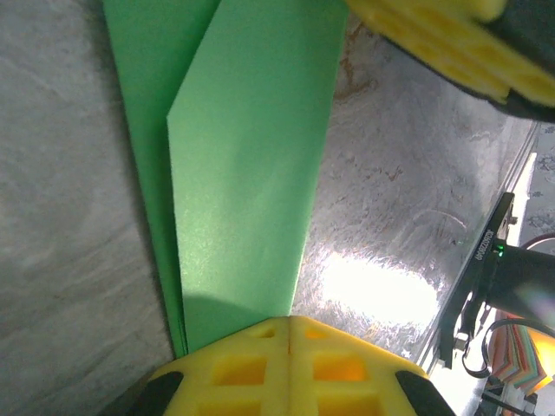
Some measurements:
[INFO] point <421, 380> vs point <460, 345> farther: Point <460, 345>.
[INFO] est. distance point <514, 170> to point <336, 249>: 15.1 inches.
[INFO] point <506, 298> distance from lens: 11.8 inches.
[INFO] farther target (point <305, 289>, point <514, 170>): Point <514, 170>.
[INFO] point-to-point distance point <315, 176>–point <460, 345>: 10.7 inches.
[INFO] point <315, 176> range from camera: 3.5 inches.
